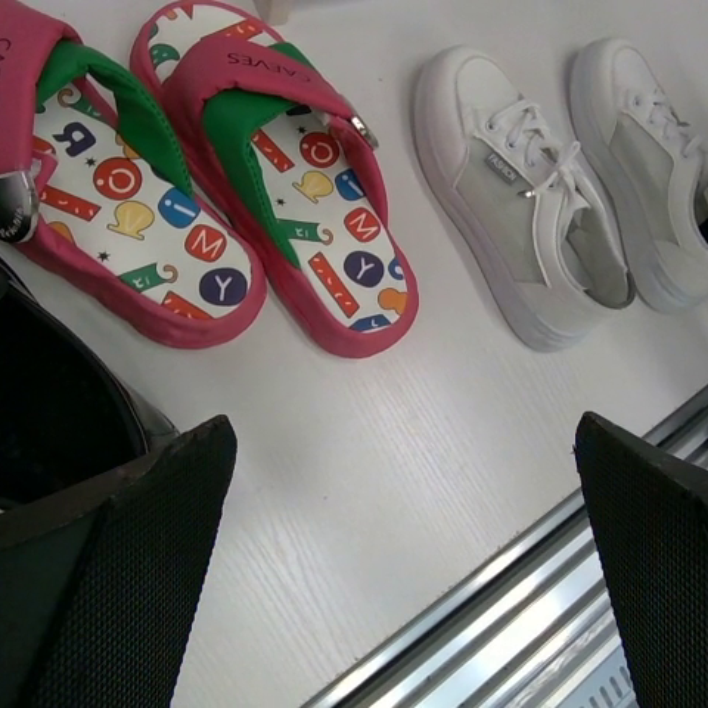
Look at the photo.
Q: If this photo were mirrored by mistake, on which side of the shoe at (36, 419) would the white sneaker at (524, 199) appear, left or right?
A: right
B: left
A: B
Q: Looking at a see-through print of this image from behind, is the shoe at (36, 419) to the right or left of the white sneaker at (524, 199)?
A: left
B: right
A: B
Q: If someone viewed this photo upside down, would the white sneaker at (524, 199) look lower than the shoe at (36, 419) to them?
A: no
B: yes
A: B
